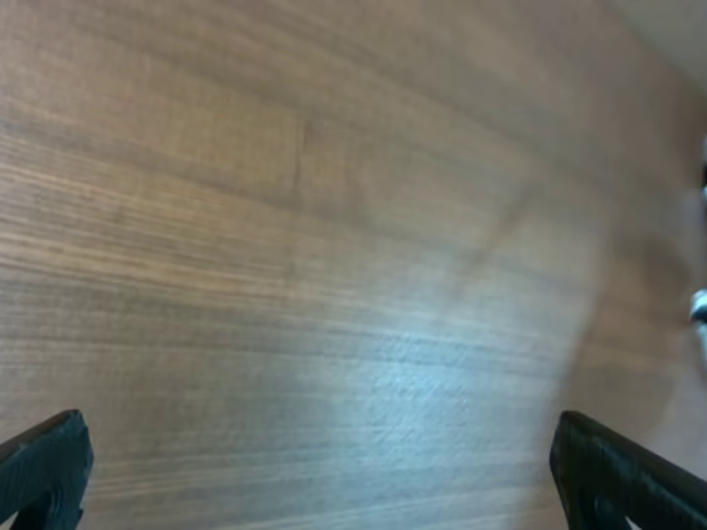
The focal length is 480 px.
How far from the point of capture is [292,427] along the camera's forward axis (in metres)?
0.202

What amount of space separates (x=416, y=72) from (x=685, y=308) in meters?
0.385

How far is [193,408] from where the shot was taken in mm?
178

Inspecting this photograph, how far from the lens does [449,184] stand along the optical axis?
303 mm

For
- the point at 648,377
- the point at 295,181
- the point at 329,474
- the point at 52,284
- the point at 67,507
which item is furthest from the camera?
the point at 648,377

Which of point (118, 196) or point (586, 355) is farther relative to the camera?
point (586, 355)

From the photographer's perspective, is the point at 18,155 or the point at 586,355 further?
the point at 586,355

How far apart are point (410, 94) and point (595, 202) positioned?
0.218 m

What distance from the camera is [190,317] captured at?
185 millimetres

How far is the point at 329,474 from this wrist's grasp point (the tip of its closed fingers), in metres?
0.128

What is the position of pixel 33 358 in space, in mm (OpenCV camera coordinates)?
(-105, 31, 150)

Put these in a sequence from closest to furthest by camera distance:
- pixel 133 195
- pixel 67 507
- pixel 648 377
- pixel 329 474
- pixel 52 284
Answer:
pixel 67 507 < pixel 52 284 < pixel 133 195 < pixel 329 474 < pixel 648 377

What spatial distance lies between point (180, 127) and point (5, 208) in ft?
0.245

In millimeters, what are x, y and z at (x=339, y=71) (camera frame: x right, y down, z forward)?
(-8, -107, 264)

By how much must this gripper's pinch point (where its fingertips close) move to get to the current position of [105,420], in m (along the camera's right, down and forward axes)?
(-0.079, 0.020, 0.064)

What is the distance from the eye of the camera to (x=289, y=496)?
0.195 m

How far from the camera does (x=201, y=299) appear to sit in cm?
18.9

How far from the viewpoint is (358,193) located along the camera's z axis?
254 millimetres

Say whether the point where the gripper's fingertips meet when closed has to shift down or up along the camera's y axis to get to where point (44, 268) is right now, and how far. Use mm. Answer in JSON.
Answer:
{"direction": "up", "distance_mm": 33}

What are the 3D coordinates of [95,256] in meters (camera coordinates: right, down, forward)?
(-0.094, -0.003, 0.168)

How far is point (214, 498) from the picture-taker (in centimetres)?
17.6

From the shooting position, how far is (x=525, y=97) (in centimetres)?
38.3

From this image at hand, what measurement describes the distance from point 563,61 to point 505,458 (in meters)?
0.350

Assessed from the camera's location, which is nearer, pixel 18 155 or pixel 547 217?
pixel 18 155

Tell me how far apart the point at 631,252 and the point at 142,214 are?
423 millimetres

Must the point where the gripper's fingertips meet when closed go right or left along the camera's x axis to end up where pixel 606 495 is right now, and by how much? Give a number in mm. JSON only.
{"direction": "right", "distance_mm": 48}

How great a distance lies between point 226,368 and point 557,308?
0.253m
